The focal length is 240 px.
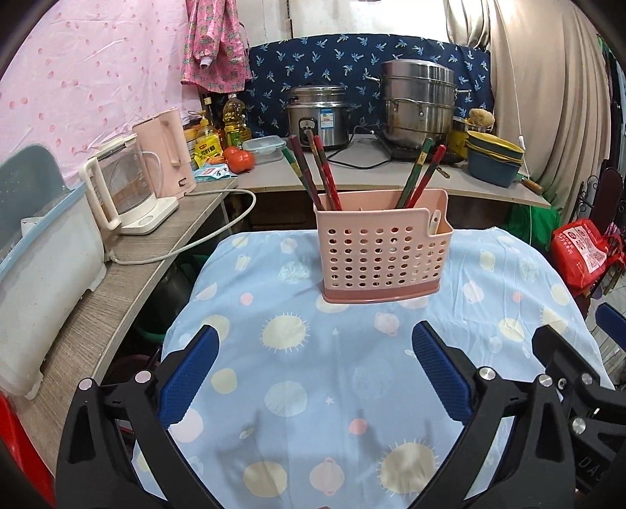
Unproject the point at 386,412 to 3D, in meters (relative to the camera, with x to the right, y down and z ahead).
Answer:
(0.080, 0.174, 0.214)

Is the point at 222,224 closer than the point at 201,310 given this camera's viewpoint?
No

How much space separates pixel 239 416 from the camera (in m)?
0.219

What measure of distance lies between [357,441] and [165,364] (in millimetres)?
221

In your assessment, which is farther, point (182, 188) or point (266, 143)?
point (266, 143)

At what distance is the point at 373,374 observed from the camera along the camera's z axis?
253 millimetres

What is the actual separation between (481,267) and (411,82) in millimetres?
610

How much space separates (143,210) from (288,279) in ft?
1.262

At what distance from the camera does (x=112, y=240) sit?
0.443 m

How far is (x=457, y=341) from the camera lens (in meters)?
0.266

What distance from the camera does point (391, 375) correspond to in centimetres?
24.9

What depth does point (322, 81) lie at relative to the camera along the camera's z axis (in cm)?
89.6

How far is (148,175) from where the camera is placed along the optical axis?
1.562 ft

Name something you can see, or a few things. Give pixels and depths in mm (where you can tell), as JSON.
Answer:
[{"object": "steel steamer pot", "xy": [418, 102], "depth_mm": 603}, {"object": "pink perforated utensil caddy", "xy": [381, 250], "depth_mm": 293}, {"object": "blue patterned tablecloth", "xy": [333, 376], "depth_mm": 259}, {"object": "pink kettle", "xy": [164, 153], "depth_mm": 483}, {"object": "white utensil handle", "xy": [434, 221]}, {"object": "rice cooker", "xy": [319, 114], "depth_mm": 757}]

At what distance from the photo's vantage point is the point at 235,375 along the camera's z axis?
0.857 feet

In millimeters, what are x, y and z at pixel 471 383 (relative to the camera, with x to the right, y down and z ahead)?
(53, 43, 59)

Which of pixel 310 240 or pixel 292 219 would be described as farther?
pixel 292 219

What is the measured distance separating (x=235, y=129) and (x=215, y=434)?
3.244 feet
